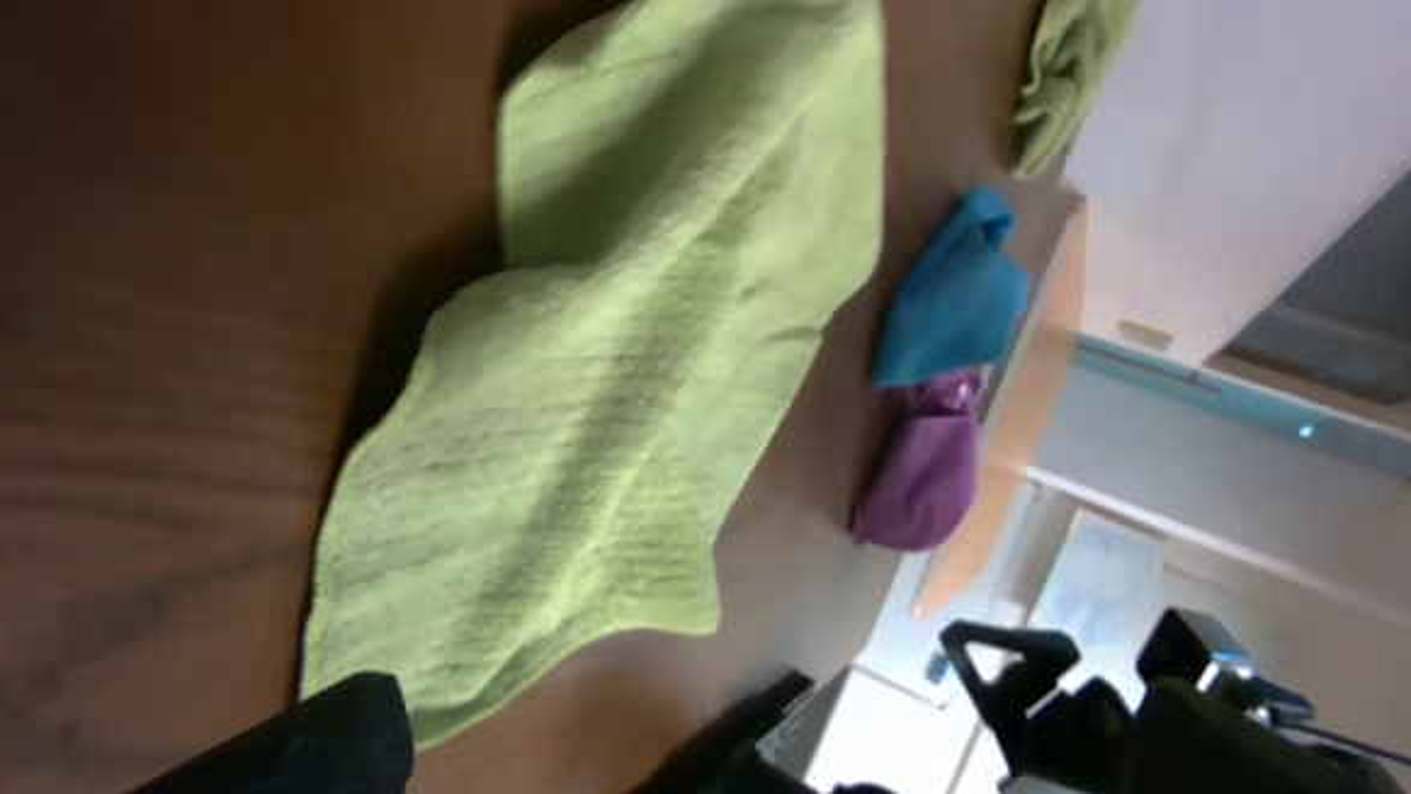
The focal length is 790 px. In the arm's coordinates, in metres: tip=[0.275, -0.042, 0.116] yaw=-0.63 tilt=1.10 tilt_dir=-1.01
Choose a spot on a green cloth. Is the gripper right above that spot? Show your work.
Green cloth: at (542, 481)
Spot straight below the gripper: (107, 362)
Offset right in the picture ≈ 0.082 m
Offset up in the picture ≈ -0.110 m
Picture right, in the arm's axes = (cos(yaw), sin(yaw)) = (cos(-0.63), sin(-0.63)) = (0.808, -0.589)
Picture up, in the arm's axes = (-sin(yaw), cos(yaw)) = (0.589, 0.808)
Move = offset right · picture right + offset up · picture up = 0.082 · (0.808, -0.589) + (-0.110) · (0.589, 0.808) = (0.001, -0.137) m
Target = tip + move = (0.275, -0.042) + (0.001, -0.137) = (0.276, -0.179) m
Distance to move = √(0.001² + (-0.137)²) = 0.137 m
Lined up (within 0.02 m)? 0.137 ≥ 0.02, so no
